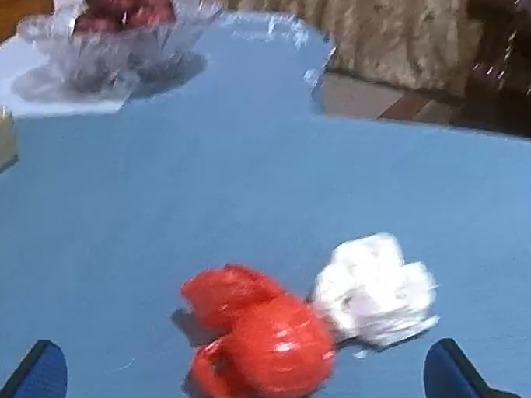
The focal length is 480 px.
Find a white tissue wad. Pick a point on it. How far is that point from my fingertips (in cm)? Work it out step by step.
Where the fingertips would meet: pixel (245, 345), depth ≈ 13.1 cm
White tissue wad: pixel (374, 298), depth ≈ 23.1 cm
Ahead = object depth − fingertip depth = 23.1 − 13.1 = 10.0 cm
Right of the fingertips ≈ 6.4 cm
Down from the fingertips ≈ 0.4 cm
Distance = √(ahead² + right² + down²) = √(10.0² + 6.4² + 0.4²) = 11.9 cm
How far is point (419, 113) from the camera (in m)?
1.810
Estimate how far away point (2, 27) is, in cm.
110.9
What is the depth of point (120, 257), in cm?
30.0
